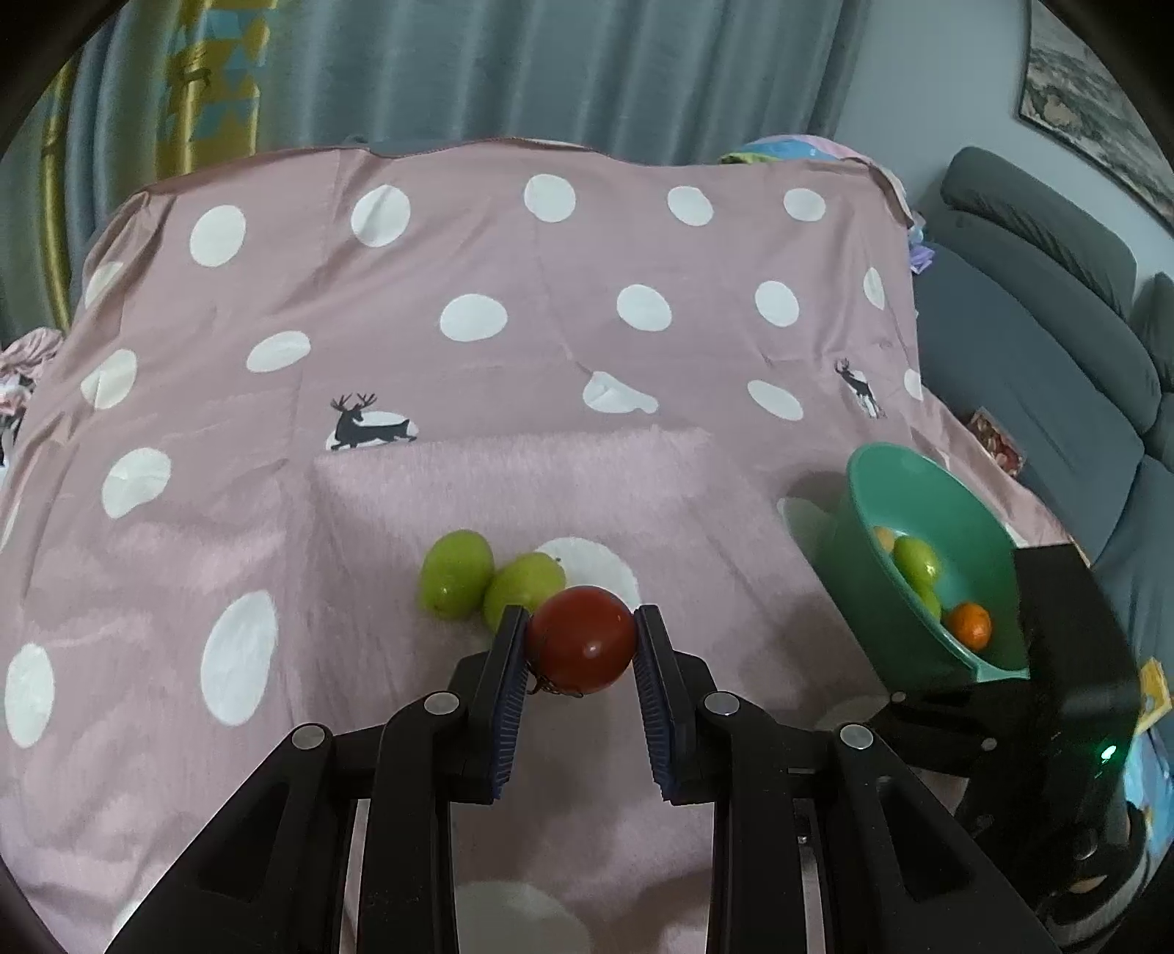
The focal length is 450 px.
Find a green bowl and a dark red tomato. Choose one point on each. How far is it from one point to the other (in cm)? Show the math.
Green bowl: pixel (902, 492), depth ~ 31.0 cm
Dark red tomato: pixel (580, 637), depth ~ 10.4 cm
Difference across the image ~ 27.1 cm
Depth difference = 31.0 - 10.4 = 20.6 cm
Straight-line distance = sqrt(difference across the image**2 + depth difference**2) = sqrt(27.1**2 + 20.6**2) = 34.0 cm
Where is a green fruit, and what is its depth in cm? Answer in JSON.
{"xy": [458, 564], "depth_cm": 20.9}
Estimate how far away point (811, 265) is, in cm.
52.7
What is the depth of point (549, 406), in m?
0.35
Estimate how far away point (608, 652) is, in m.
0.10
